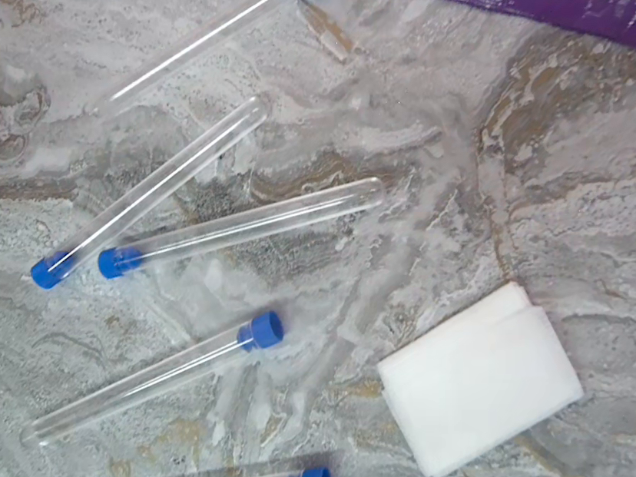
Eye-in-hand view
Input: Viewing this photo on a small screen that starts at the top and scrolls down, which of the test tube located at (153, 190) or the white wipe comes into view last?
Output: the white wipe
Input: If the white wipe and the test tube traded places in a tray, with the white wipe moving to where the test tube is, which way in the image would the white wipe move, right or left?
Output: left
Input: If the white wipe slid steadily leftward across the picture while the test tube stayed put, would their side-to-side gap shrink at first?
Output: yes
